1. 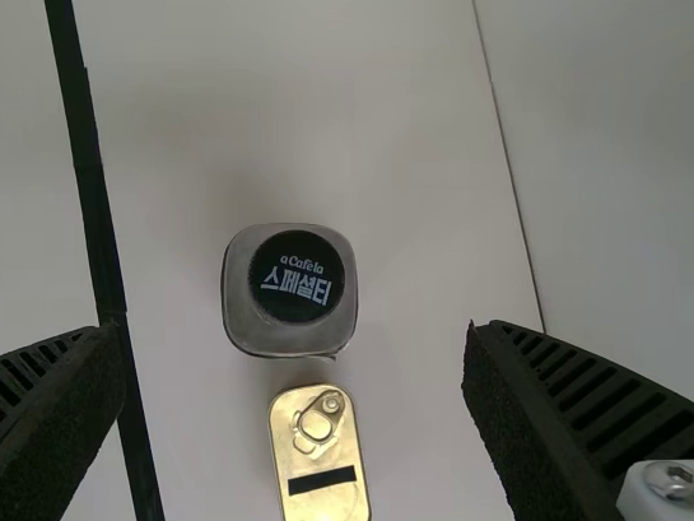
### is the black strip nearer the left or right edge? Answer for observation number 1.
left

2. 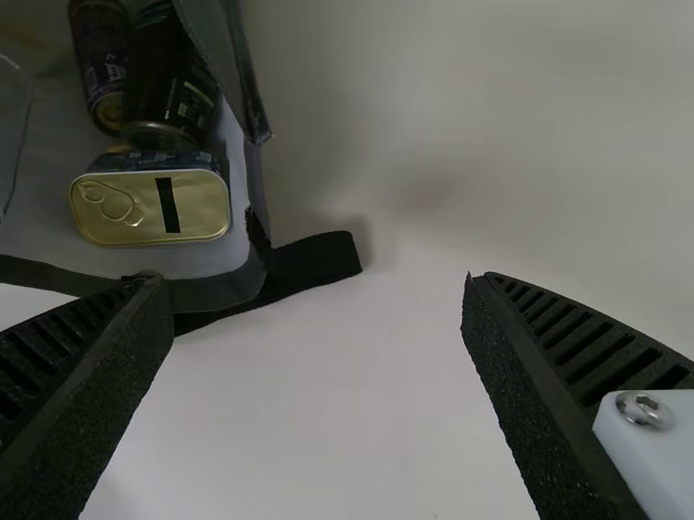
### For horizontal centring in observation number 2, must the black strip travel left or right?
right

